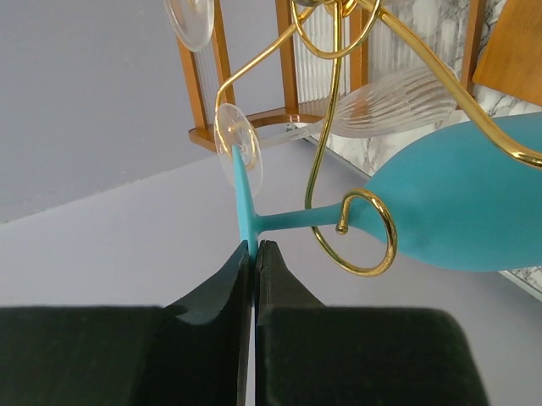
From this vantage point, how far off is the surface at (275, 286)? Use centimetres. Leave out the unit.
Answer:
9.2
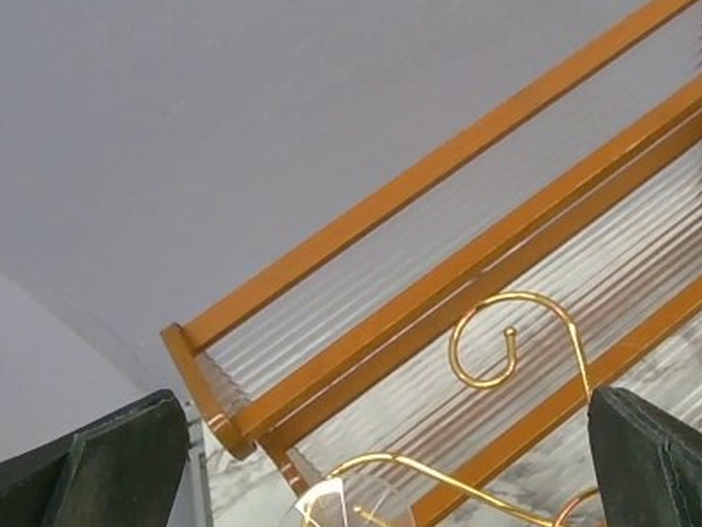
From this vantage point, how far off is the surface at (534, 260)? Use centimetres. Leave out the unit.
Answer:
55.5
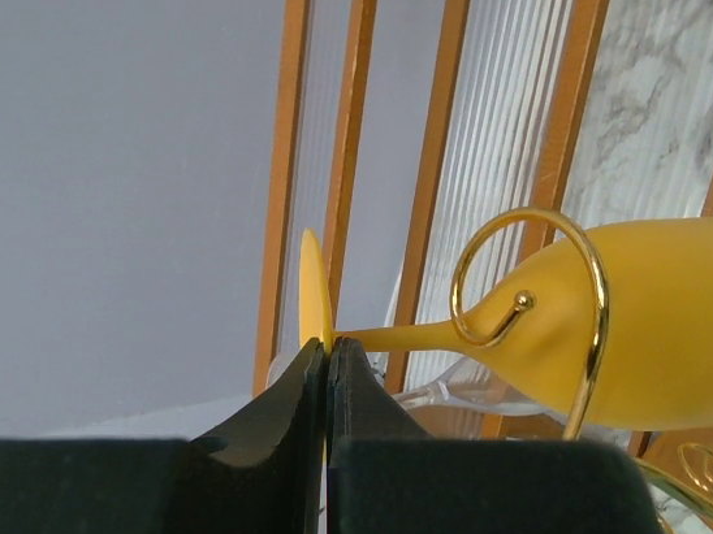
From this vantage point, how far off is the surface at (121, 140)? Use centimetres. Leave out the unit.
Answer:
47.6
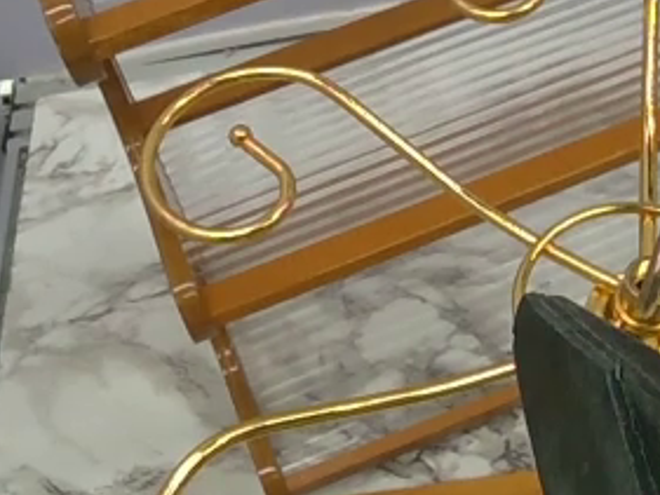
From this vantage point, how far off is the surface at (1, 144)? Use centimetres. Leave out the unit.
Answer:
75.0
